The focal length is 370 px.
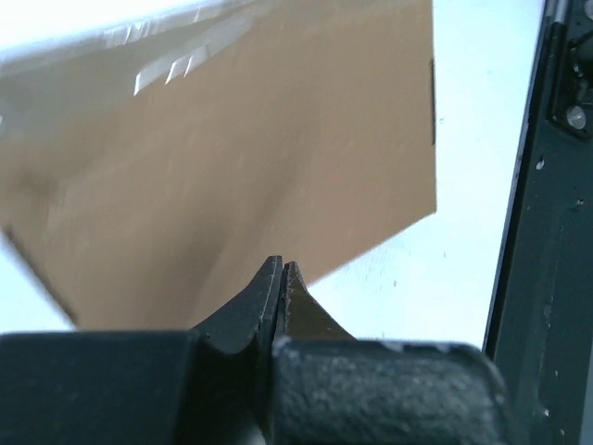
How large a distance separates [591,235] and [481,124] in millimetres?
197

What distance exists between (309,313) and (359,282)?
24.8 centimetres

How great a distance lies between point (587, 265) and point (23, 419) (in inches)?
21.27

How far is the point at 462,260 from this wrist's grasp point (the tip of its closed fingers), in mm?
282

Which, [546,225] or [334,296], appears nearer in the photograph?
[334,296]

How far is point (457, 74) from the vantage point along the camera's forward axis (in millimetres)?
396

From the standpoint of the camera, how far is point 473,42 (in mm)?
410

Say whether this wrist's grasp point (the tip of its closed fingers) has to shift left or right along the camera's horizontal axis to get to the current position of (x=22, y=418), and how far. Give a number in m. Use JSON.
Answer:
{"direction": "left", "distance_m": 0.017}

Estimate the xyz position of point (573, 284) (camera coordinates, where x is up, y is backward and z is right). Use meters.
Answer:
(-0.066, -0.413, 0.320)

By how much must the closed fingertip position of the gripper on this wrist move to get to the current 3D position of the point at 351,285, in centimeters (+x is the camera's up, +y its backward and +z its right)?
(-3.5, -17.8, 5.6)

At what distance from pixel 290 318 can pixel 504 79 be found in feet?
1.495

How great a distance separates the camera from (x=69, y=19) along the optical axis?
279 mm

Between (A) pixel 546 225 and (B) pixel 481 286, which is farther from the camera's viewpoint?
(A) pixel 546 225

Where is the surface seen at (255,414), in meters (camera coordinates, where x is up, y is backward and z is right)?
(-0.034, -0.065, -0.007)

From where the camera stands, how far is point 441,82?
0.388 m

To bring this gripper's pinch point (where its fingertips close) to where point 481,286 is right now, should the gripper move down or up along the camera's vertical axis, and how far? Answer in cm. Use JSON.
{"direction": "down", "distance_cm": 4.4}

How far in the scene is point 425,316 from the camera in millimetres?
348

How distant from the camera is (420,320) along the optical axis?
34.6cm

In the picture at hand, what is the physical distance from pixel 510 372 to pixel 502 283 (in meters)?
0.091

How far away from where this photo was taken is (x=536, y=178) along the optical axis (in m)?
0.416

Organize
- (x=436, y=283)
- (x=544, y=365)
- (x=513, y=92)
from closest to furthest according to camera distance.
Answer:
1. (x=436, y=283)
2. (x=544, y=365)
3. (x=513, y=92)

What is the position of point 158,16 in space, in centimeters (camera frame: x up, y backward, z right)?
(17.6, -30.1, -11.3)

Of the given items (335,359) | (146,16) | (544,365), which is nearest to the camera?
(335,359)

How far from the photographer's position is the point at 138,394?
0.030 meters

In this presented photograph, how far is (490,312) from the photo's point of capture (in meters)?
0.373
